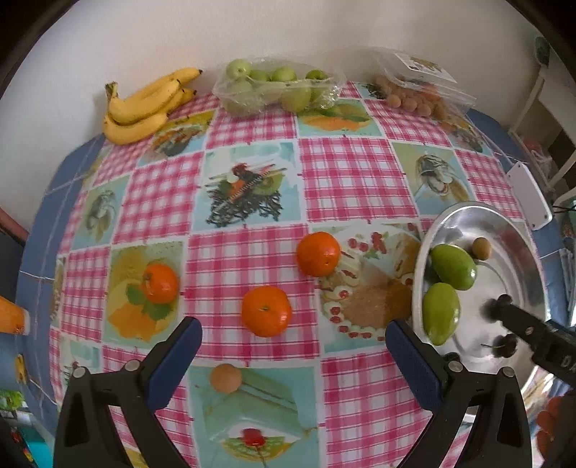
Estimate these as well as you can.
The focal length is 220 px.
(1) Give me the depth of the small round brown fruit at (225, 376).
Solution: 14.6 centimetres
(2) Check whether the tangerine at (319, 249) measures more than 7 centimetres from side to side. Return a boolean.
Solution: False
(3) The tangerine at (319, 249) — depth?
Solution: 16.6 centimetres
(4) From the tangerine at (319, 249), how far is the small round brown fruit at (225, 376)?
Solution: 12.3 centimetres
